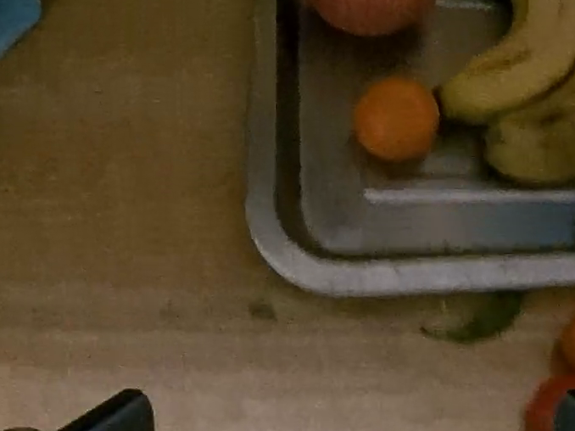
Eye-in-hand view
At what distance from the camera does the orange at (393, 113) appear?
roughly 23.4cm
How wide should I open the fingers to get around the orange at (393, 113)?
roughly 3.3cm
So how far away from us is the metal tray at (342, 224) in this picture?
roughly 24.2cm
